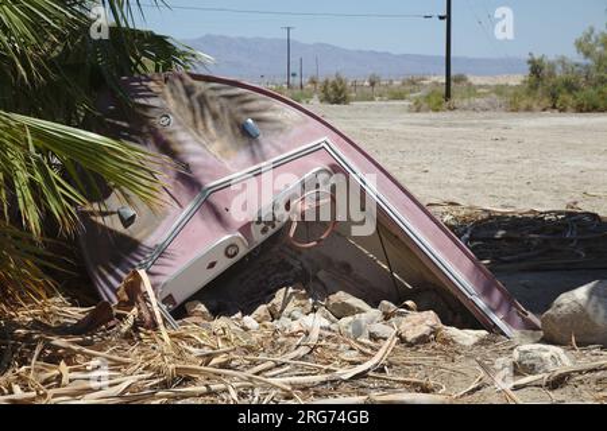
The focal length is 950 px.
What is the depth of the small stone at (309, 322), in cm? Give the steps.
Endpoints: (295, 322), (329, 320)
Real span ≈ 19.7 cm
Span in the image = √((329 - 295)² + (322 - 320)²) = 34 px
Distance from the camera = focal length × real span / span in the image = 950 × 19.7 / 34 = 550.4 cm
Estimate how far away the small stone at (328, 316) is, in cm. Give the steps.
Endpoints: (317, 309), (337, 321)
Real span ≈ 14.6 cm
Span in the image = √((337 - 317)² + (321 - 309)²) = 23 px
Distance from the camera = focal length × real span / span in the image = 950 × 14.6 / 23 = 603.0 cm
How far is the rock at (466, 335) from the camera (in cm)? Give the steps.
Endpoints: (437, 333), (487, 338)
Real span ≈ 28.7 cm
Span in the image = √((487 - 437)² + (338 - 333)²) = 50 px
Distance from the camera = focal length × real span / span in the image = 950 × 28.7 / 50 = 545.3 cm
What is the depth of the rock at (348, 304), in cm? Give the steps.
Endpoints: (325, 302), (372, 308)
Real span ≈ 29.5 cm
Span in the image = √((372 - 325)² + (308 - 302)²) = 47 px
Distance from the camera = focal length × real span / span in the image = 950 × 29.5 / 47 = 596.3 cm
